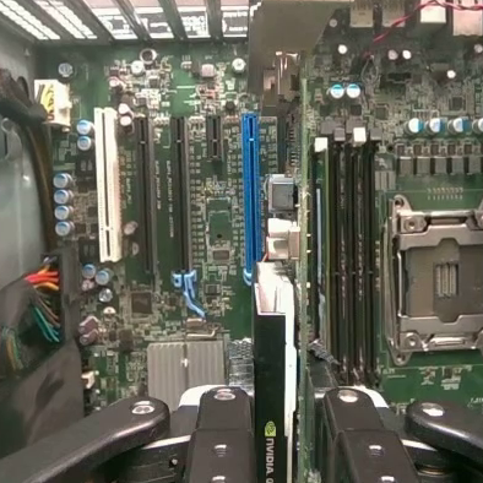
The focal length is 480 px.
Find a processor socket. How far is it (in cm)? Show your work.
Pixel: (445, 258)
Edges: (444, 211), (448, 349)
Size in the image = sqrt((448 - 444)**2 + (349 - 211)**2) = 138 px
Actual size ~ 8.3 cm
Depth = focal length * actual size / size in the image = 480 * 8.3 / 138 = 28.9 cm
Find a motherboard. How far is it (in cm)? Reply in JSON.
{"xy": [412, 146], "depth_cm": 28.5}
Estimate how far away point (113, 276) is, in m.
0.283
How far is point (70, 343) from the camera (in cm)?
25.6
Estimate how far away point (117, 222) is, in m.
0.274
